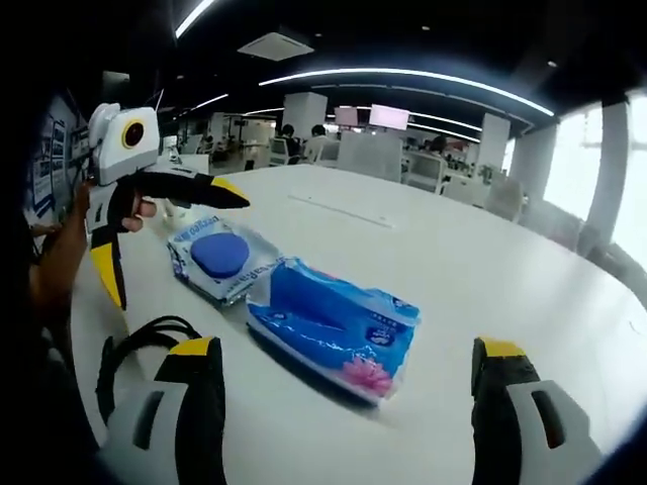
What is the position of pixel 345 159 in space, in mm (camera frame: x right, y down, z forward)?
(27, -655, 1508)

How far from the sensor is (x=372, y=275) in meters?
0.288

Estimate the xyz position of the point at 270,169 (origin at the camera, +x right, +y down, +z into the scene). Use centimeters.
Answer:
(-34.9, -38.1, 96.2)

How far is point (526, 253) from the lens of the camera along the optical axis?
450mm

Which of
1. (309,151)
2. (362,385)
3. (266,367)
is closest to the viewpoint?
(362,385)

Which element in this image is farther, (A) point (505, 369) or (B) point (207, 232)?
(B) point (207, 232)

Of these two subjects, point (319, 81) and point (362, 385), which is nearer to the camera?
point (362, 385)

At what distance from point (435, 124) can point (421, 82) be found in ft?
4.251

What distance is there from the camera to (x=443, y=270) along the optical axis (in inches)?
12.54

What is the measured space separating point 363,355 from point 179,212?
38.2cm

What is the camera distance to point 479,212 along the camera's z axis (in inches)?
30.00

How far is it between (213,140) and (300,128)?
7.482 feet

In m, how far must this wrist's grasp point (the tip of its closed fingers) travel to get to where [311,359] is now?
0.045

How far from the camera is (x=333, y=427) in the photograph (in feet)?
0.363

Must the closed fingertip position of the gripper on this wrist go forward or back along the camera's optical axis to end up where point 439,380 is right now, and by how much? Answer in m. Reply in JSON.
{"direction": "forward", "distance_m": 0.022}

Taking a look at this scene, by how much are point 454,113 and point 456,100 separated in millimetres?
472

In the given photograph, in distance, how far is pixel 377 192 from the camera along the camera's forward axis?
736 mm

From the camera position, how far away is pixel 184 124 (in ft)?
12.091

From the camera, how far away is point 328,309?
165 mm

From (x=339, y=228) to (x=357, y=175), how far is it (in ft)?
2.304

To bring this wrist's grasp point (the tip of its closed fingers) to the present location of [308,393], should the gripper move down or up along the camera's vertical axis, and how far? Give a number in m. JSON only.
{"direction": "down", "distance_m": 0.057}

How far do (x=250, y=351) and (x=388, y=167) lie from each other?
1484 mm

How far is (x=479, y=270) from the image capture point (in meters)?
0.332

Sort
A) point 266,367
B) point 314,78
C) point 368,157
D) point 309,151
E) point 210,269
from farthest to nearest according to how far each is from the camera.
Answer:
point 314,78
point 309,151
point 368,157
point 210,269
point 266,367

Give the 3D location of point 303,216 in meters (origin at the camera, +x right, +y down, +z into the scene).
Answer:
(-0.080, -0.064, 0.446)

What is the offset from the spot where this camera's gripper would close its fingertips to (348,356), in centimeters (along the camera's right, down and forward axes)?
(-0.7, 2.0, 0.6)

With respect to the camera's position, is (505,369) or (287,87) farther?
(287,87)
